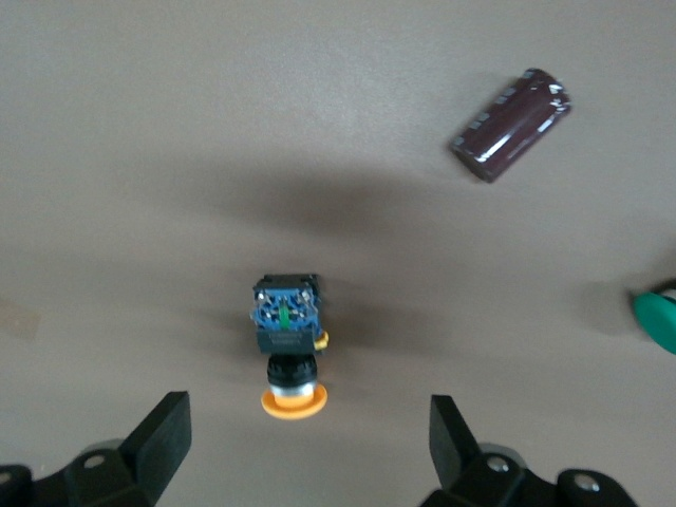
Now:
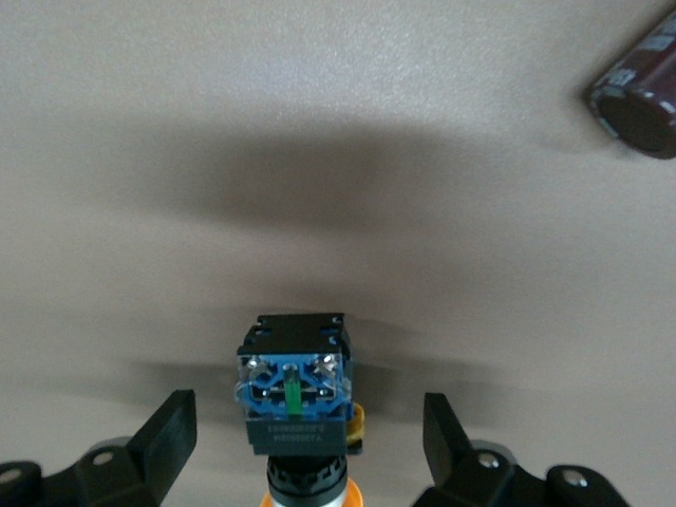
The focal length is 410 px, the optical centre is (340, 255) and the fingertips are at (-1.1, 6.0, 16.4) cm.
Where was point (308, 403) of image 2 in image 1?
[292, 321]
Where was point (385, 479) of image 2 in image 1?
[342, 386]
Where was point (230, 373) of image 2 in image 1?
[246, 312]
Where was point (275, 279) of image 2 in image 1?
[275, 252]
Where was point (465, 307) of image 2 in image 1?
[392, 272]
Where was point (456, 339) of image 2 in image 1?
[388, 292]
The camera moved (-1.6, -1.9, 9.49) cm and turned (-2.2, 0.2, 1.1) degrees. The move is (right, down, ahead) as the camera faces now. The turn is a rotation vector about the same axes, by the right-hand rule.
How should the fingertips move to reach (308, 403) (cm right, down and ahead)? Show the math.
In image 1: (292, 321)
Lens distortion: small
Corrected for the turn = (292, 321) rotated by (2.2, -0.2, -1.1) degrees = (292, 306)
Disparity in y = 306 - 403 = -97 px
Pixels from centre = 306 - 255 = 51 px
Depth = (focal length × move down - pixels from centre × move ahead) / disparity = (410 × (-1.9) - 51 × 9.49) / (-97) = (-779 - 483.99) / (-97) = -1262.99 / (-97) = 13.0 cm
Right of the camera = (x - centre x) × depth / focal length = (308 - 340) × 13.0 / 410 = -1.0 cm
Down from the camera = (y - centre y) × depth / focal length = (403 - 255) × 13.0 / 410 = 4.7 cm
From the fingertips = (right, down, depth) - fingertips = (-1.0, 4.7, 13.0) - (-1.1, 6.0, 16.4) = (0.1, -1.3, -3.4) cm
Is that point where the fingertips would close? maybe
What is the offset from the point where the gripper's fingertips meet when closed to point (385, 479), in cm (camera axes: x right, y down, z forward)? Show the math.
In image 1: (342, 386)
Lens distortion: small
Corrected for the turn = (342, 386) rotated by (2.2, -0.2, -1.1) degrees = (343, 369)
Disparity in y = 369 - 479 = -110 px
Pixels from centre = 369 - 255 = 114 px
Depth = (focal length × move down - pixels from centre × move ahead) / disparity = (410 × (-1.9) - 114 × 9.49) / (-110) = (-779 - 1081.86) / (-110) = -1860.86 / (-110) = 16.9 cm
Right of the camera = (x - centre x) × depth / focal length = (385 - 340) × 16.9 / 410 = 1.9 cm
Down from the camera = (y - centre y) × depth / focal length = (479 - 255) × 16.9 / 410 = 9.2 cm
From the fingertips = (right, down, depth) - fingertips = (1.9, 9.2, 16.9) - (-1.1, 6.0, 16.4) = (3.0, 3.2, 0.5) cm
Is that point where the fingertips would close? no
